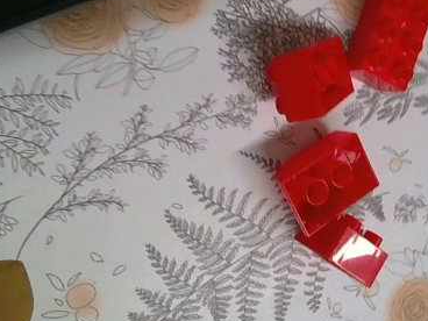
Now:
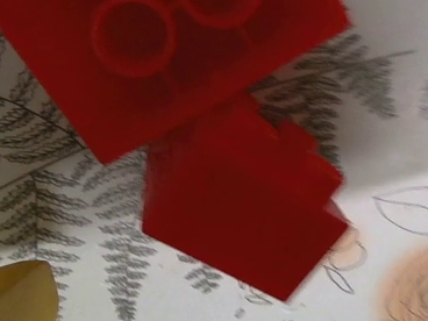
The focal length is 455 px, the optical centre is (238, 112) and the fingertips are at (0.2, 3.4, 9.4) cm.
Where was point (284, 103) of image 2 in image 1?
[348, 214]
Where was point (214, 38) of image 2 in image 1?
[340, 191]
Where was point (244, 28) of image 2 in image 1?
[347, 188]
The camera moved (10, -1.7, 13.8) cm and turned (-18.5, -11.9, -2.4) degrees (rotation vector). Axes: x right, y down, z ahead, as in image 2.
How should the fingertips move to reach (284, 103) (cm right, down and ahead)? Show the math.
In image 1: (348, 214)
Lens distortion: small
Without the rotation = (348, 214) rotated by (18.5, 11.9, 2.4) degrees = (450, 74)
Disparity in x = 450 - 284 = 166 px
Pixels from centre = 450 - 238 = 212 px
Depth = (focal length · move right - pixels from centre · move ahead) / disparity = (455 · 10 - 212 · 13.8) / 166 = (4550 - 2925.6) / 166 = 1624.4 / 166 = 9.8 cm
Right of the camera = (x - centre x) · depth / focal length = (284 - 238) · 9.8 / 455 = 1.0 cm
Down from the camera = (y - centre y) · depth / focal length = (103 - 112) · 9.8 / 455 = -0.2 cm
From the fingertips = (right, down, depth) - fingertips = (1.0, -0.2, 9.8) - (0.2, 3.4, 9.4) = (0.8, -3.6, 0.4) cm
Would closing now pinch that exact spot? no
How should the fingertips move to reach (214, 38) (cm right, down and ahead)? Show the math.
In image 1: (340, 191)
Lens distortion: small
Without the rotation = (340, 191) rotated by (18.5, 11.9, 2.4) degrees = (445, 49)
Disparity in x = 445 - 214 = 231 px
Pixels from centre = 445 - 238 = 207 px
Depth = (focal length · move right - pixels from centre · move ahead) / disparity = (455 · 10 - 207 · 13.8) / 231 = (4550 - 2856.6) / 231 = 1693.4 / 231 = 7.3 cm
Right of the camera = (x - centre x) · depth / focal length = (214 - 238) · 7.3 / 455 = -0.4 cm
Down from the camera = (y - centre y) · depth / focal length = (38 - 112) · 7.3 / 455 = -1.2 cm
From the fingertips = (right, down, depth) - fingertips = (-0.4, -1.2, 7.3) - (0.2, 3.4, 9.4) = (-0.6, -4.6, -2.1) cm
Would closing now pinch that exact spot? no
